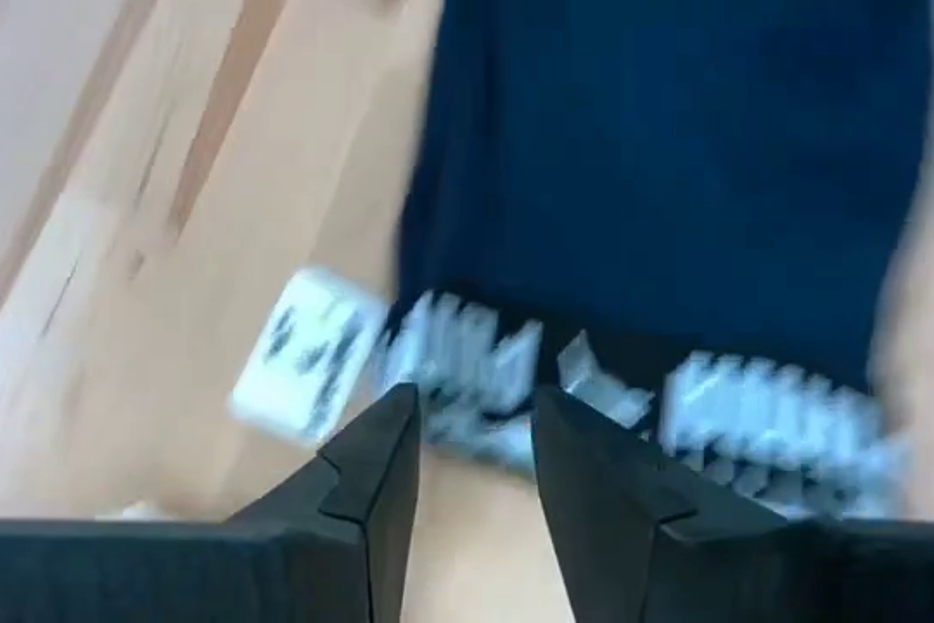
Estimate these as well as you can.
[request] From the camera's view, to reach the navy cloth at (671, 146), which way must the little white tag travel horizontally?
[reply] right
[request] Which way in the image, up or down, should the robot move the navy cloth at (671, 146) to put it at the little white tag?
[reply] down
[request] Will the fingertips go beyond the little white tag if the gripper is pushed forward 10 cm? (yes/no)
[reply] yes
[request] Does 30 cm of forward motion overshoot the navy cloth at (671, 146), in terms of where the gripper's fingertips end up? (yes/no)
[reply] yes
